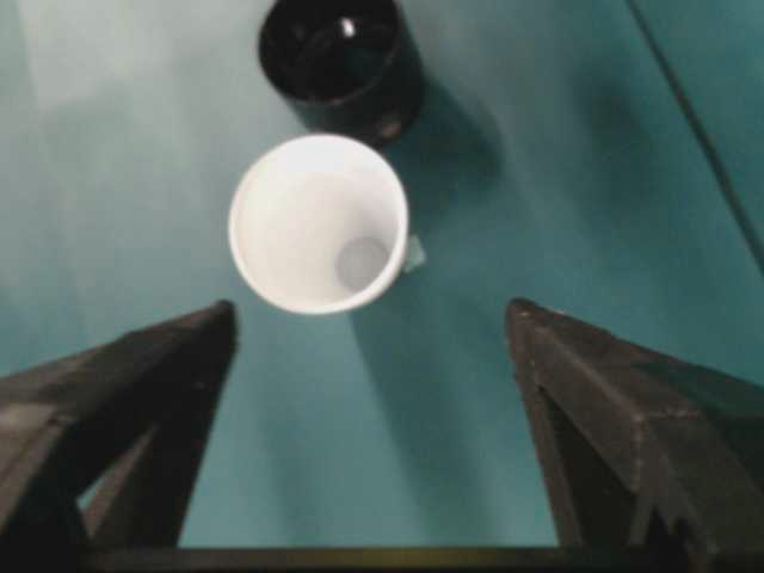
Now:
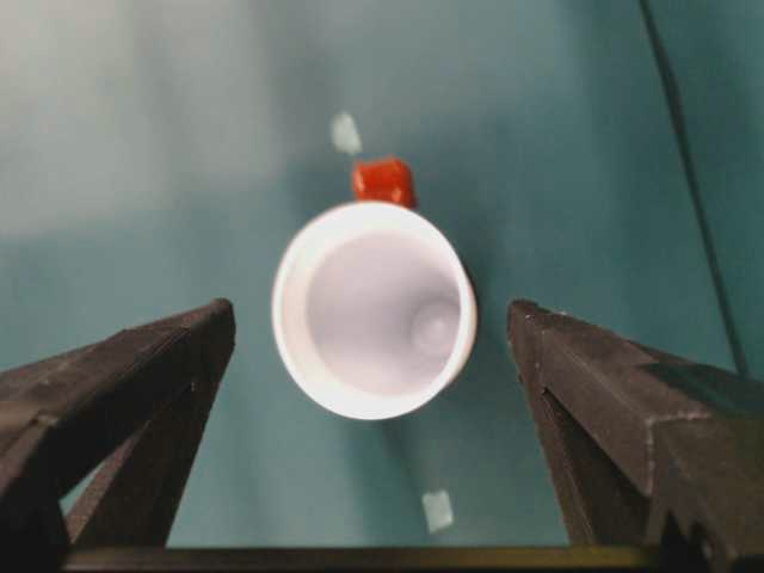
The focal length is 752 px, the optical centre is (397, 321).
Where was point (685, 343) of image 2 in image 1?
[622, 62]
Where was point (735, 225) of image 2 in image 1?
out of view
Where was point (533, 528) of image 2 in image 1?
[504, 252]
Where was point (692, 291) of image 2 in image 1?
[621, 18]
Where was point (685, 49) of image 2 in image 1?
out of view
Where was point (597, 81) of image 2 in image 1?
out of view
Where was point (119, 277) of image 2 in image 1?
[126, 113]
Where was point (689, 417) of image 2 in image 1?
on the gripper
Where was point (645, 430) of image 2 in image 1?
on the gripper
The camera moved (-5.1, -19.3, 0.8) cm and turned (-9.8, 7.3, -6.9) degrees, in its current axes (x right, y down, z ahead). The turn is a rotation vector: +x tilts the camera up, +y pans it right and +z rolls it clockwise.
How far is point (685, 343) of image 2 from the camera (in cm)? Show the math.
Same point in image 1: (622, 62)
Lens distortion: small
With the camera's turn undone = (622, 62) rotated by (9.8, -7.3, 6.9) degrees = (572, -55)
Shift in y = -55 - 343 = -398 px
Pixels from centre = -55 - 321 = -376 px
Depth = (focal length × move down - pixels from centre × move ahead) / shift = (752 × (-19.3) - (-376) × 0.8) / (-398) = (-14513.6 - (-300.8)) / (-398) = -14212.8 / (-398) = 35.7 cm
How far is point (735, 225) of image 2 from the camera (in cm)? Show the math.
Same point in image 1: out of view, so can't triangulate
Depth by eye ≈ 35.3 cm
